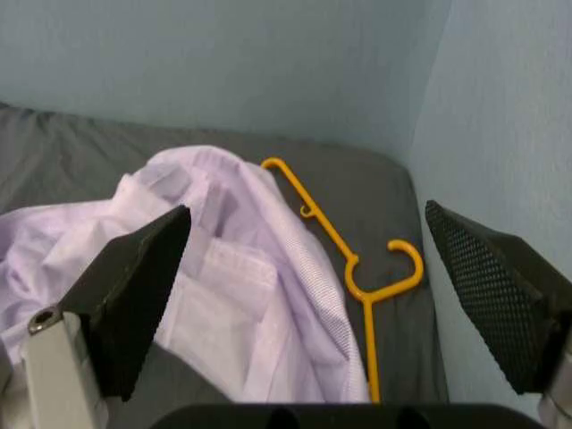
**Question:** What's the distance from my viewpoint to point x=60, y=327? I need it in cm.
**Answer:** 6.5 centimetres

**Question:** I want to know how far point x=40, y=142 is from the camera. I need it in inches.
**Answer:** 25.2 inches

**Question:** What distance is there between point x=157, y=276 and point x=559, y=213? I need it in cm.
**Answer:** 29.3 centimetres

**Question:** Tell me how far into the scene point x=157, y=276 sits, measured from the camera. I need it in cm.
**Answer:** 9.2 centimetres

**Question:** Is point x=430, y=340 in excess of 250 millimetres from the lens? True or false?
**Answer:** True

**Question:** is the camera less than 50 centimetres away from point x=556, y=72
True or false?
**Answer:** True

